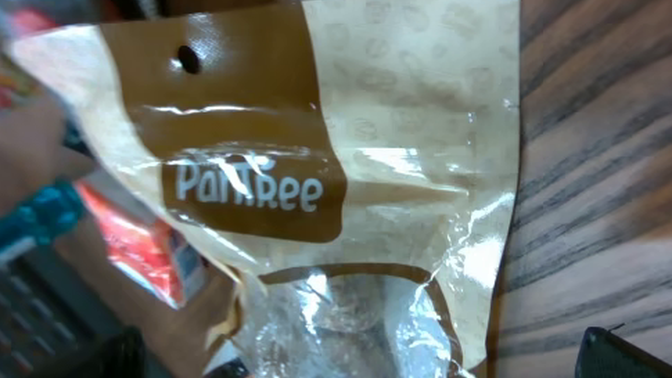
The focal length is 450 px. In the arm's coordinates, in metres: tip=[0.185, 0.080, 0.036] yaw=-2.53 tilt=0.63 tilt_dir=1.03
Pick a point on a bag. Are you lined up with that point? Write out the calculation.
Bag: pixel (302, 123)
Going straight down, the gripper lands at: (450, 229)
Gap right in the image ≈ -0.039 m
Gap up in the image ≈ 0.026 m
Image right, in the arm's axes = (cos(yaw), sin(yaw)) = (cos(-2.53), sin(-2.53)) = (-0.819, -0.574)
Image up, in the arm's axes = (-sin(yaw), cos(yaw)) = (0.574, -0.819)
Move = gap right * image right + gap up * image up = -0.039 * (-0.819, -0.574) + 0.026 * (0.574, -0.819) = (0.047, 0.001) m
New position = tip + move = (0.185, 0.080) + (0.047, 0.001) = (0.232, 0.081) m
Length of the move = sqrt(0.047^2 + 0.001^2) = 0.047 m
Lined up (within 0.02 m)? 0.047 >= 0.02, so no
